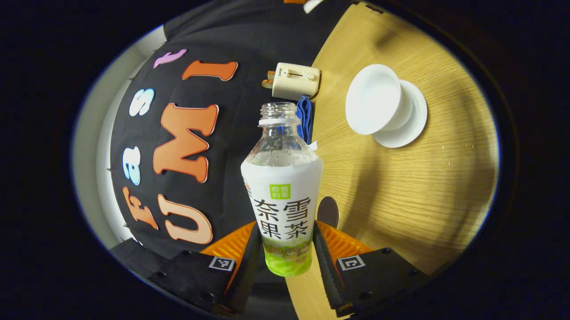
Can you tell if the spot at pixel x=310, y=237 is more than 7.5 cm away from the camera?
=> Yes.
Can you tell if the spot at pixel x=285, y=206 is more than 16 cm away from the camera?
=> No.
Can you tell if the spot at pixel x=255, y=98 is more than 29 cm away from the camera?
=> Yes.
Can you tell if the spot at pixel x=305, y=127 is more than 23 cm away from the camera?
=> Yes.
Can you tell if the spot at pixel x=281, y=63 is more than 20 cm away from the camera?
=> Yes.
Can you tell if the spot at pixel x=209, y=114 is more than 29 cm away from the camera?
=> Yes.
